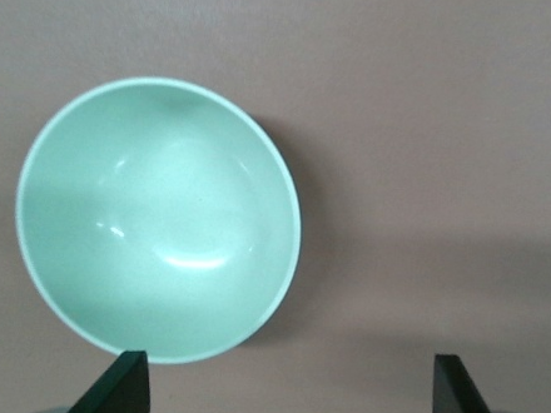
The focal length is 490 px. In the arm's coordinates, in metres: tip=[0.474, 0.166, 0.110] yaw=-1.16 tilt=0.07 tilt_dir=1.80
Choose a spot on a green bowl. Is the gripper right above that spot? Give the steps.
Green bowl: at (159, 219)
Going straight down, the gripper lands at: (321, 272)
Offset right in the image ~ -0.091 m
Offset up in the image ~ 0.031 m
Image right, in the arm's axes = (cos(yaw), sin(yaw)) = (cos(-1.16), sin(-1.16)) = (0.399, -0.917)
Image up, in the arm's axes = (-sin(yaw), cos(yaw)) = (0.917, 0.399)
Move = offset right * image right + offset up * image up = -0.091 * (0.399, -0.917) + 0.031 * (0.917, 0.399) = (-0.008, 0.096) m
New position = tip + move = (0.474, 0.166) + (-0.008, 0.096) = (0.466, 0.262) m
Distance to move = sqrt((-0.008)**2 + 0.096**2) = 0.096 m
Lined up (within 0.02 m)? 0.096 >= 0.02, so no
